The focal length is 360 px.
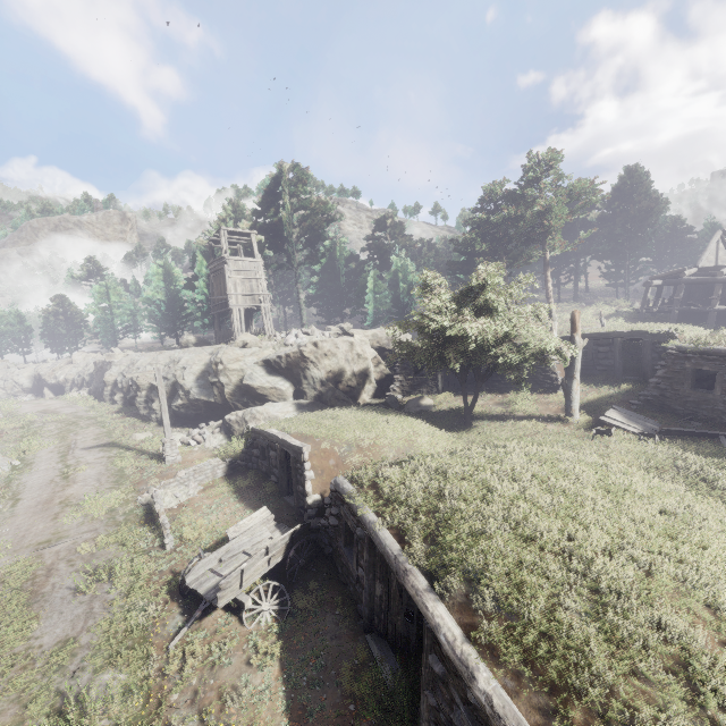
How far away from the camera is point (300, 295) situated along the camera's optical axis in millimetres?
35094

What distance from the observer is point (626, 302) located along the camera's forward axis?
146 ft

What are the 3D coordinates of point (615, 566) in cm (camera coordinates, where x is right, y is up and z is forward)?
(396, -320, 570)

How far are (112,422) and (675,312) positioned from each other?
43.6 metres

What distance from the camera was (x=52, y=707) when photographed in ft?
23.4

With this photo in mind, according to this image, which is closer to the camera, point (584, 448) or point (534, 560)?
point (534, 560)

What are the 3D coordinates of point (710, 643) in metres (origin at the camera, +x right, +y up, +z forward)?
(4.33, -3.49, 4.52)

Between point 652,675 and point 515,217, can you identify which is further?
point 515,217

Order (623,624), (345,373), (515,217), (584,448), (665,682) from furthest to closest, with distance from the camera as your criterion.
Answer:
1. (515,217)
2. (345,373)
3. (584,448)
4. (623,624)
5. (665,682)

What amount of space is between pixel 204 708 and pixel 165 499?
8954mm

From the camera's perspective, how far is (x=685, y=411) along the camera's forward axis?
47.6 ft

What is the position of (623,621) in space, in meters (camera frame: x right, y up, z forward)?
(3.39, -3.36, 4.73)

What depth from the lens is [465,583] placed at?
593 cm

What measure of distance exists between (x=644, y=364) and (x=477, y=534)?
1683 cm

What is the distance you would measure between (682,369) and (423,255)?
2883 centimetres

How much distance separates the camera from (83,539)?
12258mm

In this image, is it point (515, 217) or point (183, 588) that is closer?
point (183, 588)

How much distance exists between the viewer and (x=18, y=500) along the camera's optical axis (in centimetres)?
1487

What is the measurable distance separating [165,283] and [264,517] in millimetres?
43075

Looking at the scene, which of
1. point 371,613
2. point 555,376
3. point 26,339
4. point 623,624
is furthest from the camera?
point 26,339

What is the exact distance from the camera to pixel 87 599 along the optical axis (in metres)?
9.69

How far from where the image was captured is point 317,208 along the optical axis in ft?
112

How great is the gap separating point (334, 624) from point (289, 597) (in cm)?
133
